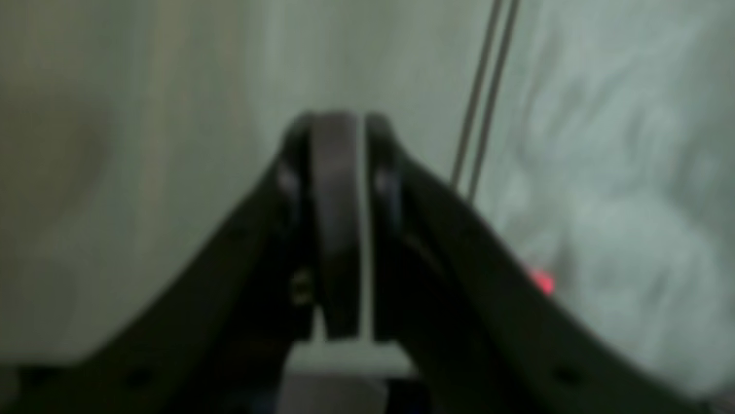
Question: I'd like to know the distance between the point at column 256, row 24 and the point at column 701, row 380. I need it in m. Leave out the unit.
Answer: 0.238

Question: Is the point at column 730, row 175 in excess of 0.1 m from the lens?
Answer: yes

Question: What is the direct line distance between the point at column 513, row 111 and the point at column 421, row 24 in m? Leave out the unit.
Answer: 0.049

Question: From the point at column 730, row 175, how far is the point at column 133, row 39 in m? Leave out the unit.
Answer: 0.246

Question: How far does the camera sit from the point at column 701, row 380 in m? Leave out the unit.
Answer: 0.238

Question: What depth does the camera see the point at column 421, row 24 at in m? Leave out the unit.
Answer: 0.198

